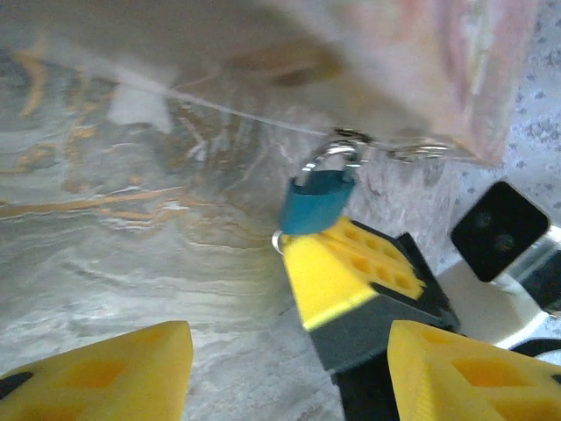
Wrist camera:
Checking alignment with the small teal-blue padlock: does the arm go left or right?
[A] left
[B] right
B

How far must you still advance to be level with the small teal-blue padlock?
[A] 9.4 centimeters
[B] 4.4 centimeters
B

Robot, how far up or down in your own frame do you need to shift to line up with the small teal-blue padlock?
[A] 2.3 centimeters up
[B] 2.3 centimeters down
A

